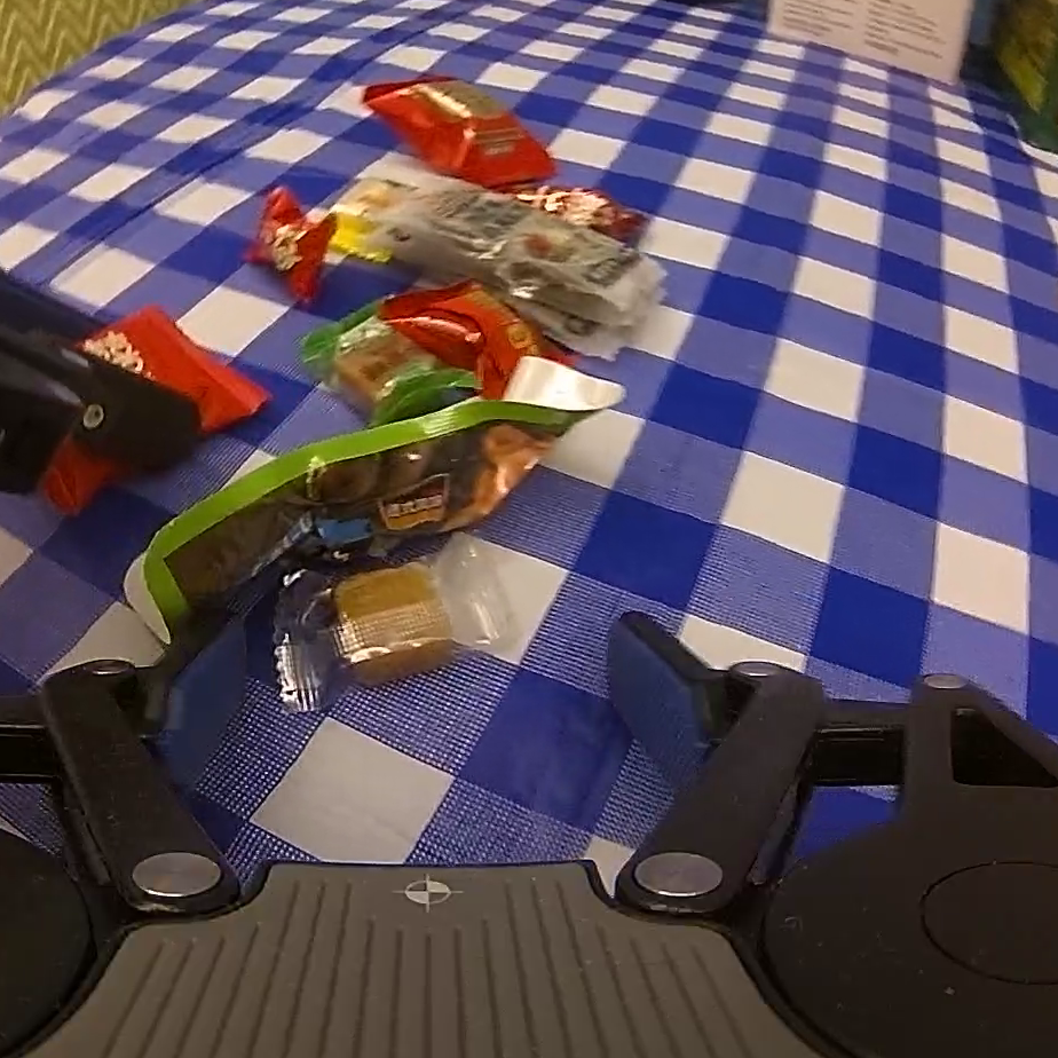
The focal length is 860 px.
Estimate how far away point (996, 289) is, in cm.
26.5
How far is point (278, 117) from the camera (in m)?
0.366
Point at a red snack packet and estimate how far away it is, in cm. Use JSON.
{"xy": [450, 124], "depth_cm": 30.5}
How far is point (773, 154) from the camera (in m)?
0.333
